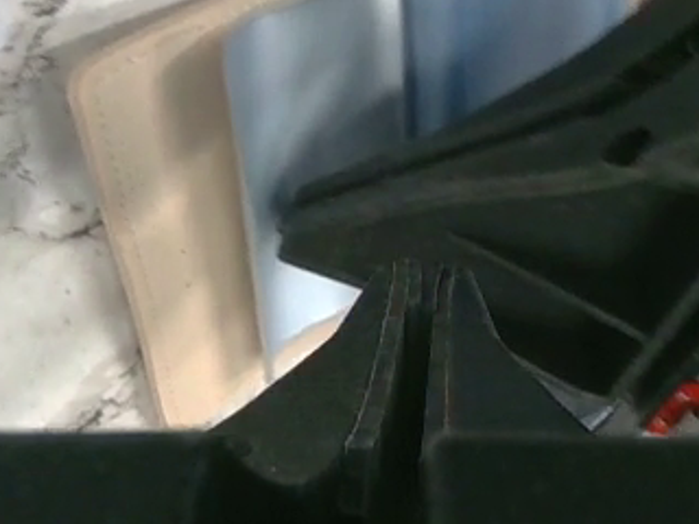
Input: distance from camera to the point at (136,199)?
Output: Around 17.5 centimeters.
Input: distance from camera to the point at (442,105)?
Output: Around 20.0 centimeters.
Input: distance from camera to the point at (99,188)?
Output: Around 16.8 centimeters.
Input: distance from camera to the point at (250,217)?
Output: Around 19.3 centimeters.
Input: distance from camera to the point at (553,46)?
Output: Around 21.3 centimeters.
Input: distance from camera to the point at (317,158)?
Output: Around 19.6 centimeters.
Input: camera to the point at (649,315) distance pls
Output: Around 16.5 centimeters.
